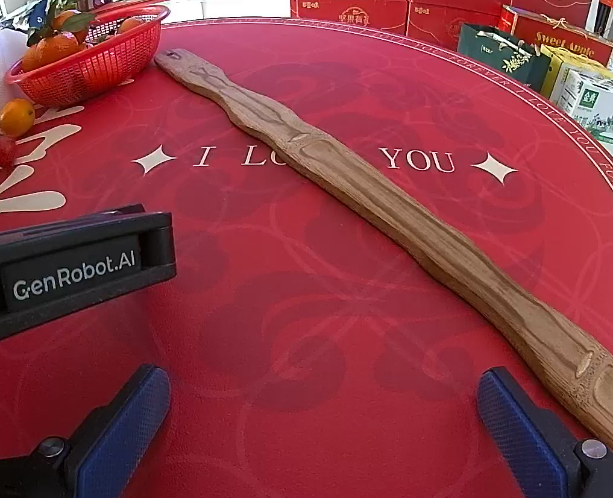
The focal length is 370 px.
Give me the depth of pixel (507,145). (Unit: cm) 20.3 cm.
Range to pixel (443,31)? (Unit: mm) 1134 mm.
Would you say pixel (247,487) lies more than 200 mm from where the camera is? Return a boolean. False
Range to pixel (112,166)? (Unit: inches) 7.8 in.
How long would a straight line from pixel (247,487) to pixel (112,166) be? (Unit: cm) 18.7 cm.
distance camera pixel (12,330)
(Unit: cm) 6.1 cm.
